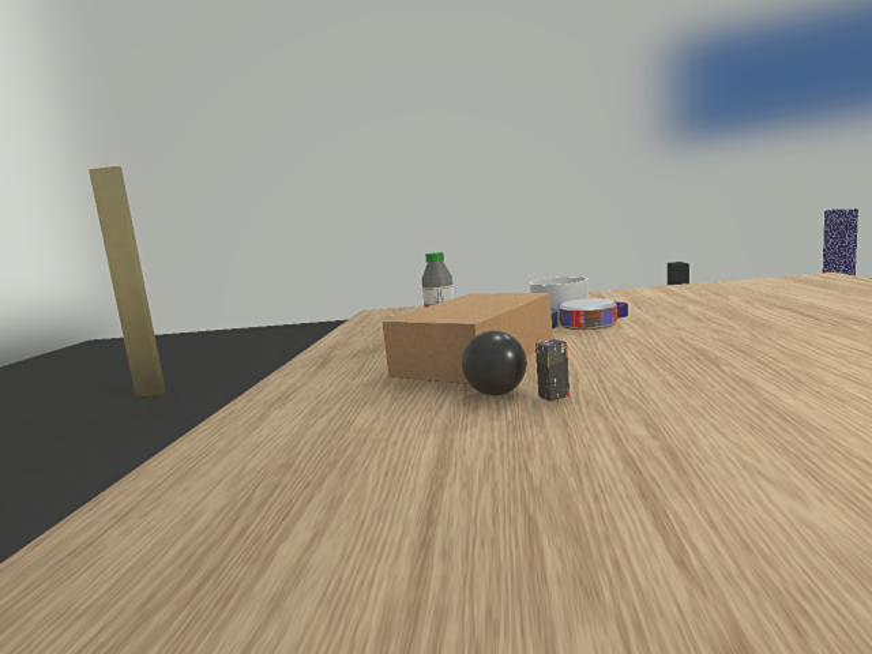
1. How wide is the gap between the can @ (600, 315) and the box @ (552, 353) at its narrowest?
29.0 cm
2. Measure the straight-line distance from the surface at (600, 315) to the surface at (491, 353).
34.3 cm
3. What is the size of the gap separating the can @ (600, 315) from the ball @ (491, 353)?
27.2 cm
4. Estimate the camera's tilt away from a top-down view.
79 deg
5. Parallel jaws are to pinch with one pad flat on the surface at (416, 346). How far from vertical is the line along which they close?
90 deg
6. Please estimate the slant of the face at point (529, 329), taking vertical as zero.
0 deg
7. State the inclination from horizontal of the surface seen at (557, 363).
90 deg
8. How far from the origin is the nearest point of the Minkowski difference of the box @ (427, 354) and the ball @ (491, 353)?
0.5 cm
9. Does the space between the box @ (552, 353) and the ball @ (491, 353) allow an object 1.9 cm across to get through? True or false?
false
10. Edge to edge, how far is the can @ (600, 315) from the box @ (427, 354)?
7.4 cm
